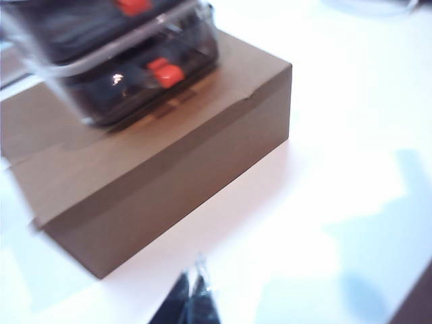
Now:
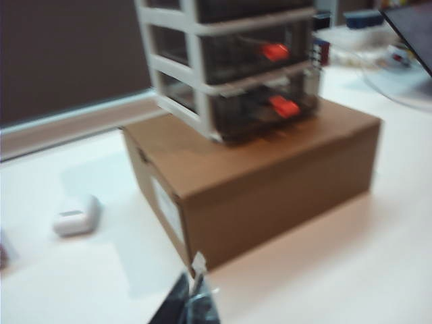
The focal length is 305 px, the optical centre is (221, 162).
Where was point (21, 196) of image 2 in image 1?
out of view
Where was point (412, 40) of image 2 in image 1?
out of view
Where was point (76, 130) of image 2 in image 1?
out of view
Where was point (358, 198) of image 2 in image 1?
[277, 150]
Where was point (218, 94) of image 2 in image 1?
[71, 74]
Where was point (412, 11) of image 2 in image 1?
out of view
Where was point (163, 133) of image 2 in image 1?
[30, 119]
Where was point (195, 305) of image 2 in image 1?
on the gripper
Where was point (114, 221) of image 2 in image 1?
[13, 220]
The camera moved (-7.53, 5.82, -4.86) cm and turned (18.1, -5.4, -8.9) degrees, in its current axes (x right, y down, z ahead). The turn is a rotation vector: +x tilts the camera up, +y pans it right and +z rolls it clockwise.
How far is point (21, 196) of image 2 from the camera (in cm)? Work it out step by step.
Same point in image 1: out of view, so can't triangulate
Depth ≈ 41.3 cm
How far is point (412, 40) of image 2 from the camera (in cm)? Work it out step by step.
Same point in image 1: out of view, so can't triangulate
Depth ≈ 59.6 cm
